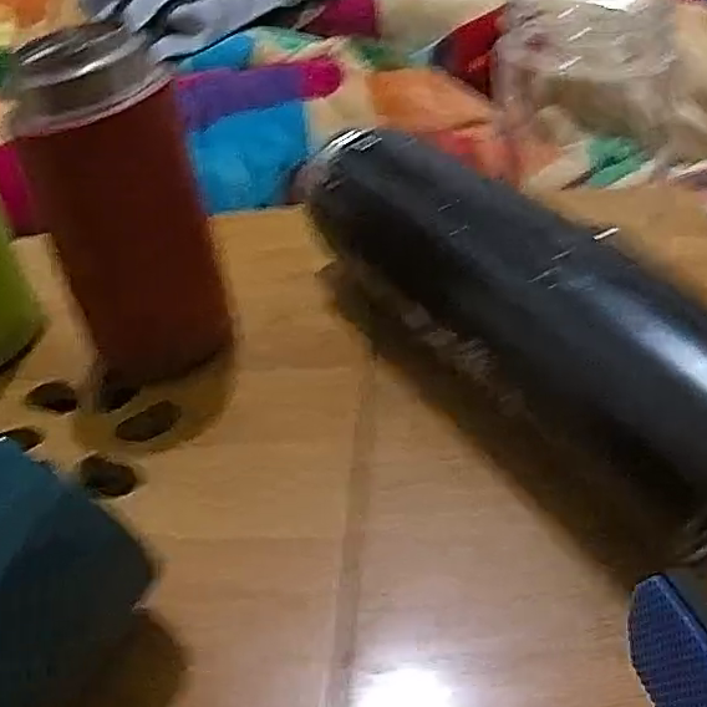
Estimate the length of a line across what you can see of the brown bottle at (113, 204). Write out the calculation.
Physical size ~ 5.4 cm
Edge pixels: (43, 223), (196, 182)
Apparent size = sqrt((196 - 43)**2 + (223 - 182)**2) = 158 px
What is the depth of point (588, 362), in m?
0.187
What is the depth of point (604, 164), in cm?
25.7
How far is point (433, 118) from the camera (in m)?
0.557
